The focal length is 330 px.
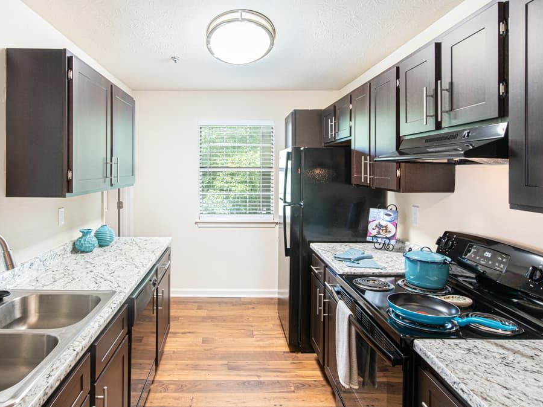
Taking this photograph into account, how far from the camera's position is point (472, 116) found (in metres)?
1.47

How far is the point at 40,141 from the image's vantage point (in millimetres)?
1608

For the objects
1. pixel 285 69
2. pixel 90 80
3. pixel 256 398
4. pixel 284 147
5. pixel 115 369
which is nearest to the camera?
pixel 115 369

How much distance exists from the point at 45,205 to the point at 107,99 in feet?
2.63

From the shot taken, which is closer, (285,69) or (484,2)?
(484,2)

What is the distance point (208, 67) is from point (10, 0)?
160cm

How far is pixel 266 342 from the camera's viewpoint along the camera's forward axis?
299cm

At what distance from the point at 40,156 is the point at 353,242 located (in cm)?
231

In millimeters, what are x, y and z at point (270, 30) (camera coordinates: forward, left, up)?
(2091, 15, 1076)

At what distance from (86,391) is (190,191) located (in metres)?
2.89

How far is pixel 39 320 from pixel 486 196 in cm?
238

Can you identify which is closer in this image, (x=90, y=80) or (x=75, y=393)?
(x=75, y=393)

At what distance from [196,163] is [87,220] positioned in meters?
1.48

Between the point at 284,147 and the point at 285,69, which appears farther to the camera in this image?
the point at 284,147

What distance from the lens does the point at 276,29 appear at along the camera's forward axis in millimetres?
2318

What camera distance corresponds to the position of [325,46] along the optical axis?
8.61 ft

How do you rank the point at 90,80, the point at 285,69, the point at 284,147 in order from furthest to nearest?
the point at 284,147 > the point at 285,69 > the point at 90,80

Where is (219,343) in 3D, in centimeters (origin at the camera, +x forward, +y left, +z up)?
(292, 47, -123)

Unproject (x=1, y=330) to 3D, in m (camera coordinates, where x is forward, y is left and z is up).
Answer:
(1.17, 1.01, -0.48)

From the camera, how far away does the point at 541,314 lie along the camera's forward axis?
1438 millimetres

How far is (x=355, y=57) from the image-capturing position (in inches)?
114

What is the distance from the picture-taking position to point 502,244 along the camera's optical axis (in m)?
1.73

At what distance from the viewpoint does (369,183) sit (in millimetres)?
2499
